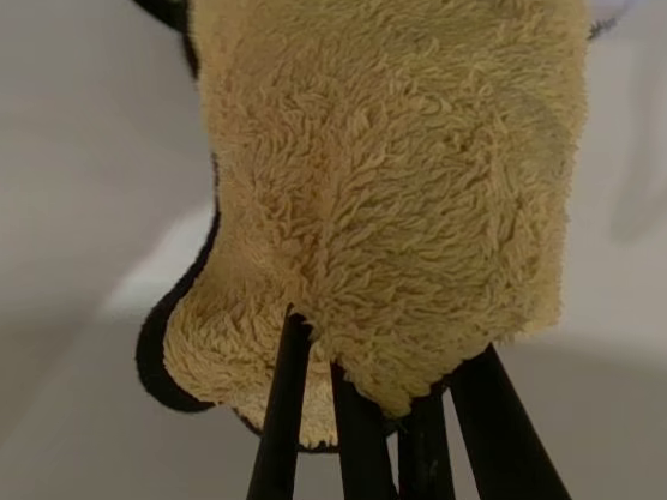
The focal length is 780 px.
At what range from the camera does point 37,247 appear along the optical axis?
308mm

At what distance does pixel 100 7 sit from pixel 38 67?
3.3cm

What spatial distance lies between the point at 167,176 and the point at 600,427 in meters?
0.205

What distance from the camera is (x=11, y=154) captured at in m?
0.300

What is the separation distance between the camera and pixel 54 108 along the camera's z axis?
30.1 centimetres

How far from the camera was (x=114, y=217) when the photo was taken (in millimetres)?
312

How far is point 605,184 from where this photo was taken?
0.346 metres

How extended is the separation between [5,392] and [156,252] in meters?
0.081

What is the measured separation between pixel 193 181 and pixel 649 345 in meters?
0.214

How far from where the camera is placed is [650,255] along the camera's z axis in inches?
14.00

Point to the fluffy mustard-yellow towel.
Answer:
(386, 104)

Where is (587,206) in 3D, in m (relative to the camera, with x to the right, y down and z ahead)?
(0.112, -0.019, 0.349)

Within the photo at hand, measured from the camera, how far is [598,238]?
0.353 metres

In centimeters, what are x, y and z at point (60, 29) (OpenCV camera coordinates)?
(-10.3, -8.3, 29.6)

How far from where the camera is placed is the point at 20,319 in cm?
30.8
